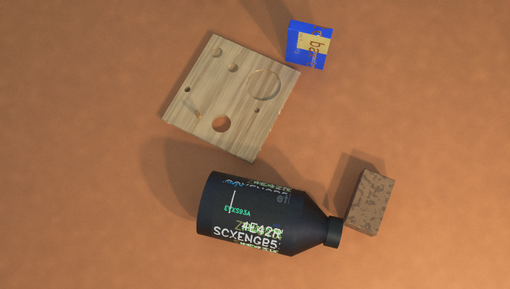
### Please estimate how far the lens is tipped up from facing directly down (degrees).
17 degrees.

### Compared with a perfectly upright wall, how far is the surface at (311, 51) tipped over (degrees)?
0 degrees.

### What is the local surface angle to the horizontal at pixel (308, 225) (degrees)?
36 degrees.

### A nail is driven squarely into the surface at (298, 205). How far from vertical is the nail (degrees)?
23 degrees.

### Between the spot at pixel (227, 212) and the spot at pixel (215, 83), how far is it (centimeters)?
17 centimeters.

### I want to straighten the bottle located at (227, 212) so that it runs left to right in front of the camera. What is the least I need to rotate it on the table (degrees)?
13 degrees.

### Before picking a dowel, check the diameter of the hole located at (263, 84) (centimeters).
4 centimeters.

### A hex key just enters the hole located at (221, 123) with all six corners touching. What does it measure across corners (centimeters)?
2 centimeters.

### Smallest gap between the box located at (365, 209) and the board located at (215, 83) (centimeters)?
11 centimeters.

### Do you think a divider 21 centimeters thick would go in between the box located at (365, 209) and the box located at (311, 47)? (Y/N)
N.

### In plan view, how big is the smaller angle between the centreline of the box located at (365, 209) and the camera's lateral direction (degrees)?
67 degrees.

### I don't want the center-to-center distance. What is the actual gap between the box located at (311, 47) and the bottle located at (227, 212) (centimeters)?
15 centimeters.

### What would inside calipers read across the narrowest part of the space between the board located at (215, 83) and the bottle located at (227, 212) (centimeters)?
3 centimeters.

